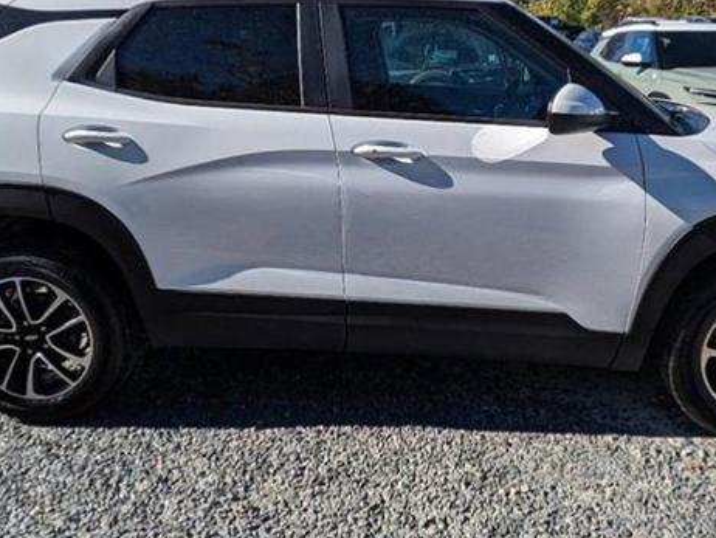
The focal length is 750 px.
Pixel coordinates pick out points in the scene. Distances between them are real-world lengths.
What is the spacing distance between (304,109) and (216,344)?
42.0 inches

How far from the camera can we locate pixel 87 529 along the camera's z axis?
2.69 metres

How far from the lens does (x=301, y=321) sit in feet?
10.2

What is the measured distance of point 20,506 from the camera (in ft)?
9.29

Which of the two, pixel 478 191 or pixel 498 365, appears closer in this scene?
pixel 478 191

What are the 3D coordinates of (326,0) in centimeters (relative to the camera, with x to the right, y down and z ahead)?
(-12, -108, 296)

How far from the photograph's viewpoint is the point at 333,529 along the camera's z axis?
2.64 meters

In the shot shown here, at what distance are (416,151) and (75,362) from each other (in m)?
1.68

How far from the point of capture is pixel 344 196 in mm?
2896

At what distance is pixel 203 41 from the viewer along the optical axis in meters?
3.02

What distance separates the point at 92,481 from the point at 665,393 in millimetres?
2405

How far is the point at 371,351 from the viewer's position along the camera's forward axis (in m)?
3.16

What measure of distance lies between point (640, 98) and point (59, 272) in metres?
2.45

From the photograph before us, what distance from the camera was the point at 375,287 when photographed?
3.02 meters

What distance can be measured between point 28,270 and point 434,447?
1.80 metres

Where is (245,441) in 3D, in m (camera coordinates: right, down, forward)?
(-0.45, 0.69, 3.18)

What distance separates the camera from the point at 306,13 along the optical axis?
2.97m

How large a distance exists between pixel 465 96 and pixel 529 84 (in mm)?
255

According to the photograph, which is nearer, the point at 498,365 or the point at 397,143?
the point at 397,143

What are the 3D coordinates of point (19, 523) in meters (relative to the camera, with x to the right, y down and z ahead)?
(-1.14, 0.86, 2.74)

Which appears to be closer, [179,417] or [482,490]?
[482,490]
